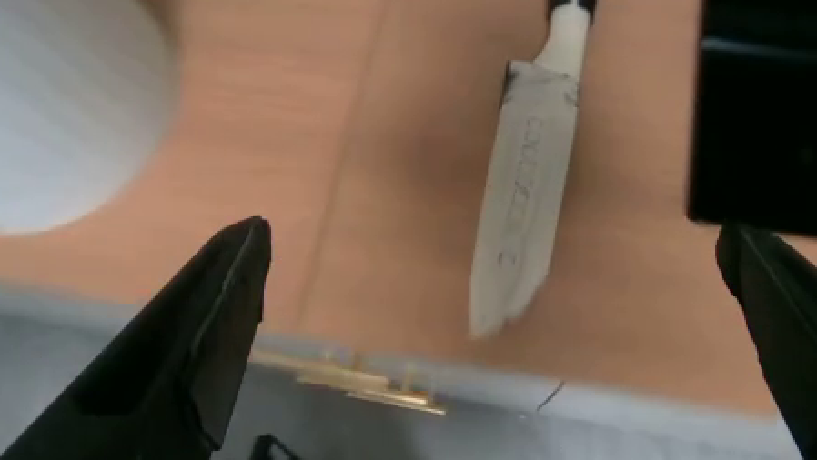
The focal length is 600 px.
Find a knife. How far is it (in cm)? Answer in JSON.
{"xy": [539, 95], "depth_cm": 35.7}
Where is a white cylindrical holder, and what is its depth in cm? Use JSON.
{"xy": [26, 82], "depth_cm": 27.1}
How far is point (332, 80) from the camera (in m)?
0.390
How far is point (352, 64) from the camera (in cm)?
39.4
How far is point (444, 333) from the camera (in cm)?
33.3
